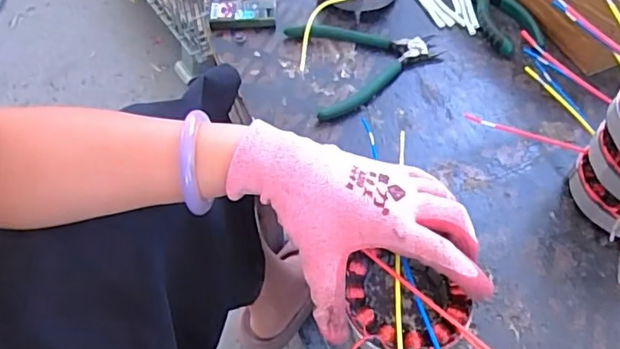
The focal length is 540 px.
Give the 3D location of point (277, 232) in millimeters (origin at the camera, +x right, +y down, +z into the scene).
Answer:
(-47, 84, 784)

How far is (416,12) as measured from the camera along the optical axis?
0.562 m

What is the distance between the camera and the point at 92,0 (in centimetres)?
152.9

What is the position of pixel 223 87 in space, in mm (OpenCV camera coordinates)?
(-77, -78, 483)

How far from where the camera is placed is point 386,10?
558 millimetres

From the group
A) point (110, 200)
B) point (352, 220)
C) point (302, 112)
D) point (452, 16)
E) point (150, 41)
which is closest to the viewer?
point (352, 220)

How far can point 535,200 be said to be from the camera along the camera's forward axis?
43.3 cm

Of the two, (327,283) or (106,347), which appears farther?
(106,347)

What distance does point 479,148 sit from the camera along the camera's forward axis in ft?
1.513

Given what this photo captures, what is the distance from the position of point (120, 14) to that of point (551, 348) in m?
1.440

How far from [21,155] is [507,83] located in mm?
407

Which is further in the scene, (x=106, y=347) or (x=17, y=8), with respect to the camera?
(x=17, y=8)

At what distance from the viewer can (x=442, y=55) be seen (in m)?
0.524

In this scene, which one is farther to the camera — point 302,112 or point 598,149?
point 302,112

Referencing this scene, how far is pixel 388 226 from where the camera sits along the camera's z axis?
1.082 feet

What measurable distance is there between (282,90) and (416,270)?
0.689 ft

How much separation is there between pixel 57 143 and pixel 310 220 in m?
0.173

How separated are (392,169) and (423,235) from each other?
5.5 centimetres

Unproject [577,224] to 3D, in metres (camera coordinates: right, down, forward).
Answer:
(0.208, 0.038, 0.418)

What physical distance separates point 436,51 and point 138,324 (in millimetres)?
364

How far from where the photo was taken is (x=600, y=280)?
393mm

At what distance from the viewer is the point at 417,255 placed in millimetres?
335

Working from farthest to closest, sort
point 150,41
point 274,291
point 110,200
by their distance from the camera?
point 150,41
point 274,291
point 110,200
